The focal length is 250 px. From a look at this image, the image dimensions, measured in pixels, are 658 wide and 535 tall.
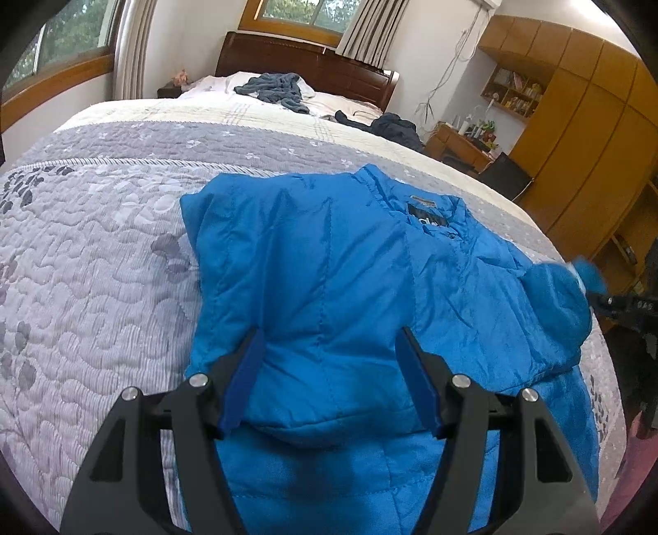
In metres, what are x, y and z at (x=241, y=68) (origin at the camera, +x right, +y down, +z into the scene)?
(-0.865, -1.978, 1.758)

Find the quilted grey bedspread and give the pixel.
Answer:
[103, 264]

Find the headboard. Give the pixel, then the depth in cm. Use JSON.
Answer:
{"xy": [304, 62], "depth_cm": 182.4}

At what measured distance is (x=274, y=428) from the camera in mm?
98

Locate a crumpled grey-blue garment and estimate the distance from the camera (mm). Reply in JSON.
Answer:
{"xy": [280, 89], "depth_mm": 1620}

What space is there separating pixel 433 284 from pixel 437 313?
0.072 feet

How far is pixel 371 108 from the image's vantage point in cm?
206.8

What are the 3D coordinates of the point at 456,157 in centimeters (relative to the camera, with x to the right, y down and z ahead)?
(128.8, -117.9, 217.6)

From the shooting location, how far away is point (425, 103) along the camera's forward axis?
231.6 cm

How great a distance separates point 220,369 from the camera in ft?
0.260

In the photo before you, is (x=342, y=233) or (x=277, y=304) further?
(x=342, y=233)

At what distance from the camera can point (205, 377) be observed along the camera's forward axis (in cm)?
7.1

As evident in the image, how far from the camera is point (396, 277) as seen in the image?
0.499 feet

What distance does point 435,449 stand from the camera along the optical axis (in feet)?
0.355

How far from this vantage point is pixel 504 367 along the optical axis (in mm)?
155

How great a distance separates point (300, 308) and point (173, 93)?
2.626 meters

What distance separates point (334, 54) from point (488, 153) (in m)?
1.757

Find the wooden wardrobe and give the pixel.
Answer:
(592, 136)

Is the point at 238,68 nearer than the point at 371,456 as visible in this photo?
No

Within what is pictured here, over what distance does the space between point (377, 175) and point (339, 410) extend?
0.283 meters

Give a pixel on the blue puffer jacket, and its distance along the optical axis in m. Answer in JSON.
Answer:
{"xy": [329, 264], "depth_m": 0.140}

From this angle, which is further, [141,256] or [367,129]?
[367,129]
